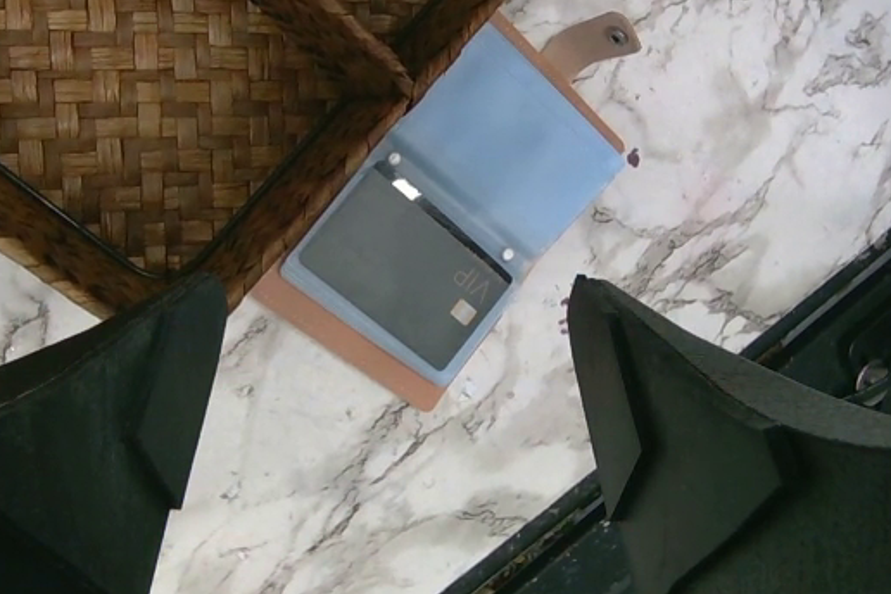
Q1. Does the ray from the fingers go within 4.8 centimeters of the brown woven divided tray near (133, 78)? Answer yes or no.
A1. No

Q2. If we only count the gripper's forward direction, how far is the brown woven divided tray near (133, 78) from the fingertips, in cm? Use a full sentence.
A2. The remaining forward travel before the fingers are even with the brown woven divided tray near (133, 78) is 11.6 centimeters.

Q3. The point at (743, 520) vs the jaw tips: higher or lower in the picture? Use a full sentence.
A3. In the picture, the point at (743, 520) appears lower than the jaw tips.

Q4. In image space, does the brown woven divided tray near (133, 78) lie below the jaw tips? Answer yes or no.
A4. No.

